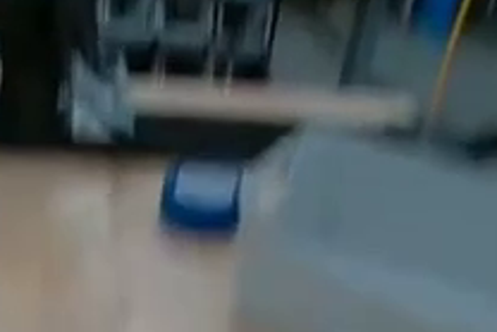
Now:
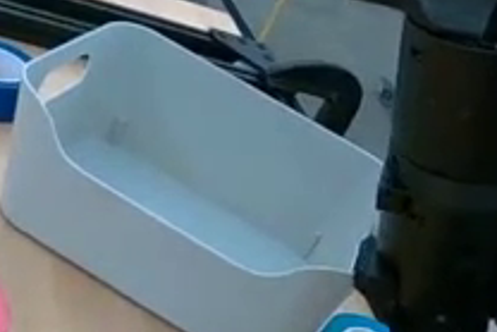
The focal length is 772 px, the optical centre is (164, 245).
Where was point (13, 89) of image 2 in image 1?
[229, 210]
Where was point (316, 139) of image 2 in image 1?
out of view
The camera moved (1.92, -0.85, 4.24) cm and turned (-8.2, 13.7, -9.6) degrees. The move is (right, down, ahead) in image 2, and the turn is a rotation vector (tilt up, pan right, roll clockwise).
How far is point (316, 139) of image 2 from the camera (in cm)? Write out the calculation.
Same point in image 1: out of view, so can't triangulate
Depth: about 45.4 cm
